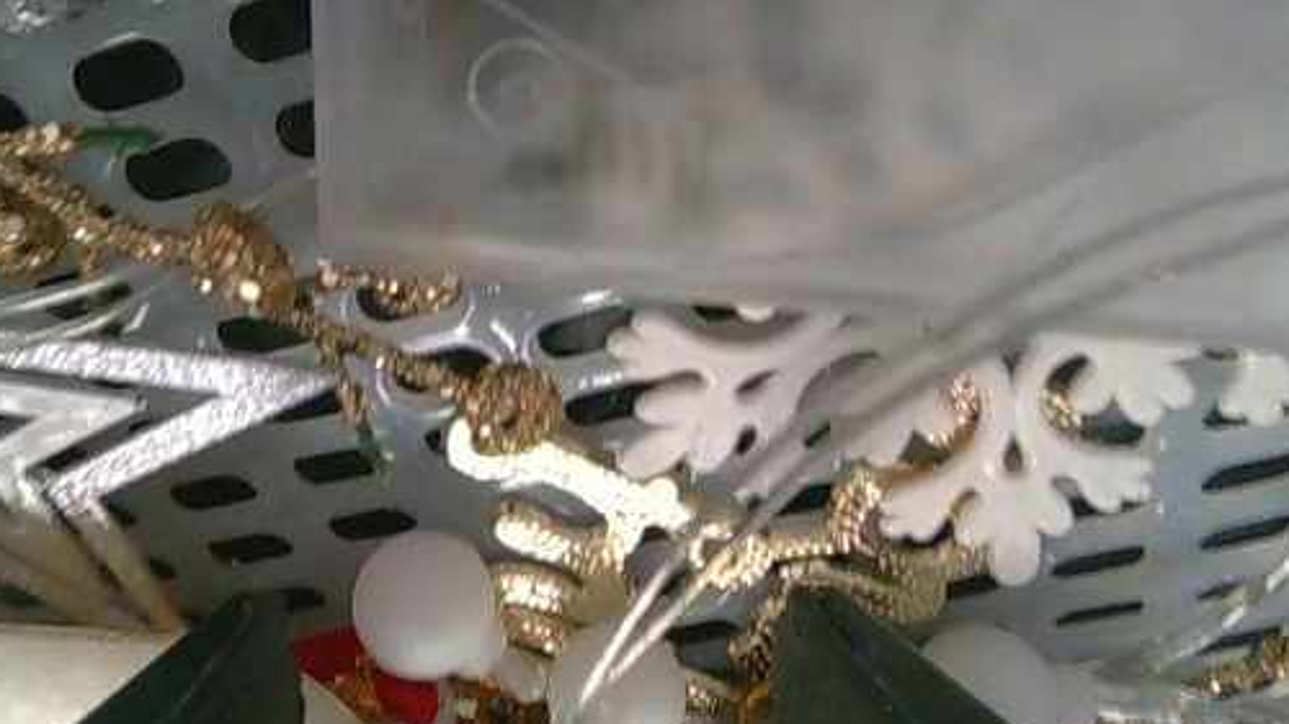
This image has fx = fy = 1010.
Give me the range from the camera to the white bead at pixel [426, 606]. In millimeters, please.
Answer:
Roughly 108 mm
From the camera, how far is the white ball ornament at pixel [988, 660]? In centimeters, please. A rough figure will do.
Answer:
Roughly 11 cm
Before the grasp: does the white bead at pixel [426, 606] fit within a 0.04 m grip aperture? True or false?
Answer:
True
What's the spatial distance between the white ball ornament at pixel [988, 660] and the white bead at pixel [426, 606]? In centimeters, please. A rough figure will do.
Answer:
Roughly 6 cm
